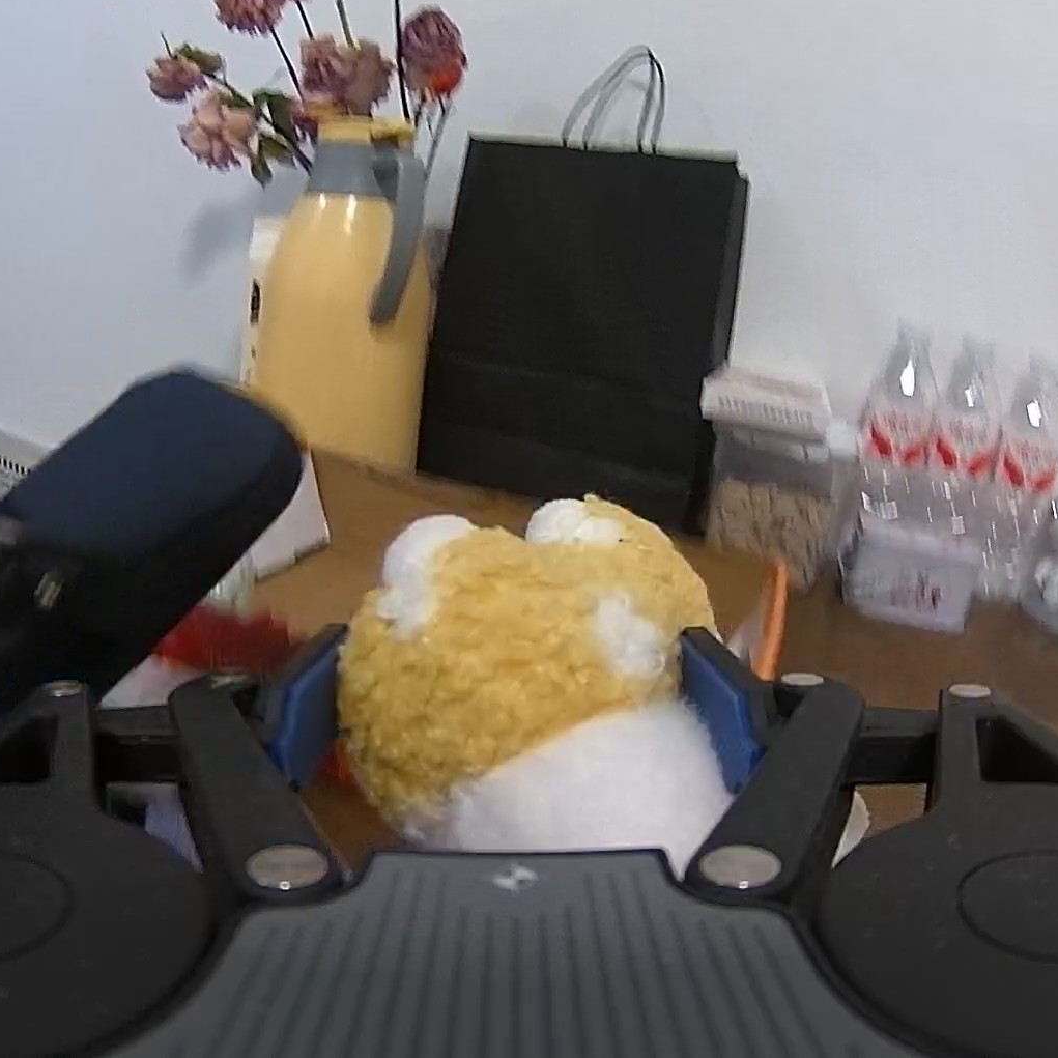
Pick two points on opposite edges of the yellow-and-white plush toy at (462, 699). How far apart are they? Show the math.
True span ~ 5.2 cm
Edge pixels: (339, 710), (677, 681)
Span in the image = sqrt((677 - 339)**2 + (710 - 681)**2) = 339 px
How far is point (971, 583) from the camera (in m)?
0.517
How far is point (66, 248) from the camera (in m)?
1.029
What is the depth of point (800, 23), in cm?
60.4
